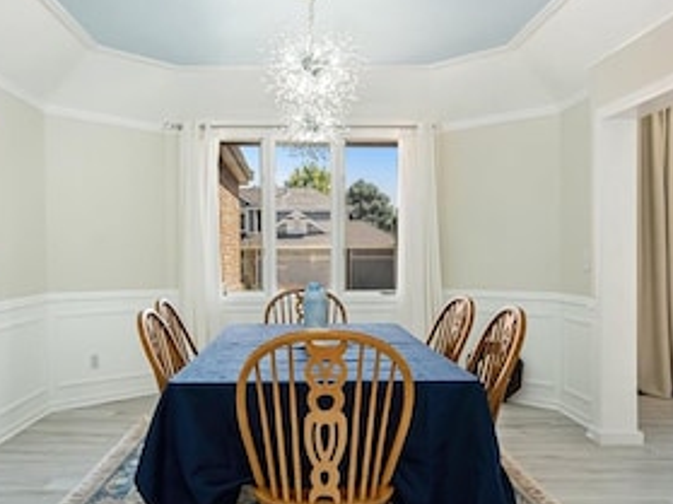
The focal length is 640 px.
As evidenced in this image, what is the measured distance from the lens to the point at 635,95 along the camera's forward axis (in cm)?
370

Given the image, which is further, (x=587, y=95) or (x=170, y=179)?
(x=170, y=179)

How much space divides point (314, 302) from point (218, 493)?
125 centimetres

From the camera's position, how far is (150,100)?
16.8 ft

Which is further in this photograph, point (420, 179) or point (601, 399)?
point (420, 179)

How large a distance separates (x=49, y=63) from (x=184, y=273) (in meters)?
1.84

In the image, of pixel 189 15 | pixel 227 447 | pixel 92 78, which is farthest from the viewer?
pixel 92 78

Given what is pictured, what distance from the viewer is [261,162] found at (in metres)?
5.51

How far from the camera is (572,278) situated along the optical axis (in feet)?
15.2

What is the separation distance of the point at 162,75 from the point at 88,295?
1816mm

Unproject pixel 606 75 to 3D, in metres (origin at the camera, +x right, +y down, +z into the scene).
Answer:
(1.66, -1.09, 4.04)

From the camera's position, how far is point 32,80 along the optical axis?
14.3 feet

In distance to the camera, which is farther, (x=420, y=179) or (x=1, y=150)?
(x=420, y=179)

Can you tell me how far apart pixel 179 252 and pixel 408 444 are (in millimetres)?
3563

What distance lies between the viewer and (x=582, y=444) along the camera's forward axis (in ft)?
13.1

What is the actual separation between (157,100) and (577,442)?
3964 millimetres

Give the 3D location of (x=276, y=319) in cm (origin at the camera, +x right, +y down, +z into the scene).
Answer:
(-45, 50, 469)

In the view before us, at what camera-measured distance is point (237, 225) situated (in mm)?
5531

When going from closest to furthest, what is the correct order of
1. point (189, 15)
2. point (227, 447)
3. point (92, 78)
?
point (227, 447), point (189, 15), point (92, 78)

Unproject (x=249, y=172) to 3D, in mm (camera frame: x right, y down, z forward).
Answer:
(-769, -689, 5561)

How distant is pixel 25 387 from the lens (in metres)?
4.35

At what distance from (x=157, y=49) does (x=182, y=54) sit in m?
0.18

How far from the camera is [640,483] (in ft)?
10.9
